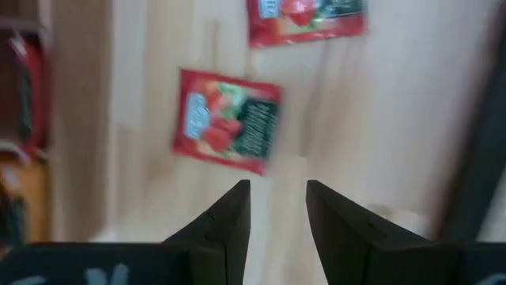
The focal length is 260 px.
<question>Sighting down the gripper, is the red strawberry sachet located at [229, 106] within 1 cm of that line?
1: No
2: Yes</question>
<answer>1</answer>
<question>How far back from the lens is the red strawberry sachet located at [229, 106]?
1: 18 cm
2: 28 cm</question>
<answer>1</answer>
